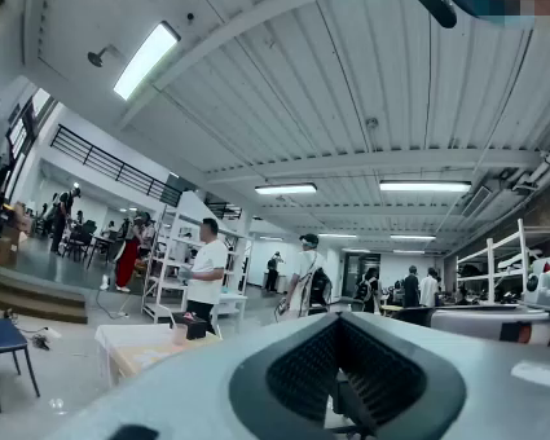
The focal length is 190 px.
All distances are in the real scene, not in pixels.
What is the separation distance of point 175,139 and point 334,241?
4233mm

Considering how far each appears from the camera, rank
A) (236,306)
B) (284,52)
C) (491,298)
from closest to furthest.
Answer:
(284,52) < (491,298) < (236,306)

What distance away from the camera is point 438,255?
166.36 inches

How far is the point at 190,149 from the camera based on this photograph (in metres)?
3.395

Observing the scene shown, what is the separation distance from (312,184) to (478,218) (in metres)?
3.424

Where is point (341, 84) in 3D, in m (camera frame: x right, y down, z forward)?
(0.533, -1.253, 1.509)

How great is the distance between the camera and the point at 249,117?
2293 millimetres

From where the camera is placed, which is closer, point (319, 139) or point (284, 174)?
point (319, 139)

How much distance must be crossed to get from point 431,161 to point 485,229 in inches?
125.45

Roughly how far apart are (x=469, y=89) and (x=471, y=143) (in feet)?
2.669

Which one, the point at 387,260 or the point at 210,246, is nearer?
the point at 210,246

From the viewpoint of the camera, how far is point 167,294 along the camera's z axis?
12.943 feet

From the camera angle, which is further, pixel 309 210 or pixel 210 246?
pixel 309 210

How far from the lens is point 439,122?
1.418 m

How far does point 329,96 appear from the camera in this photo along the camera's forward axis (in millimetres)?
1675

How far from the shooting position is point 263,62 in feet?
4.978

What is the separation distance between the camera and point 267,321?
4140mm

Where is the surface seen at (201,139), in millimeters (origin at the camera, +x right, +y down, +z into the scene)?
(-1191, -1239, 3008)

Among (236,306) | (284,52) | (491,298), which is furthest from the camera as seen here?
(236,306)

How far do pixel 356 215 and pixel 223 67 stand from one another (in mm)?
3705

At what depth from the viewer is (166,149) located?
11.719 feet

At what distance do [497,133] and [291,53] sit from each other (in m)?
2.303

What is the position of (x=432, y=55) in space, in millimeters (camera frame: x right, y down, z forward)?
(1084, -1297, 887)
